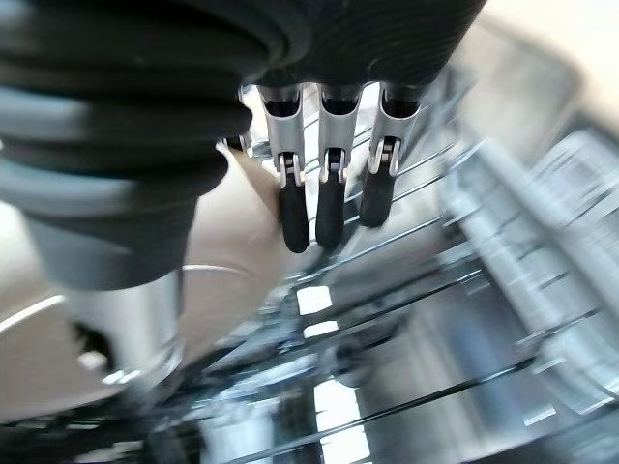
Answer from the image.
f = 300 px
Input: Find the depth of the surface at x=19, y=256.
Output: 3.5 inches
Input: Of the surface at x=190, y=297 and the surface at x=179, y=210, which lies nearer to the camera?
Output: The surface at x=179, y=210
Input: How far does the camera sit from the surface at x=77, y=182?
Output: 2.1 inches
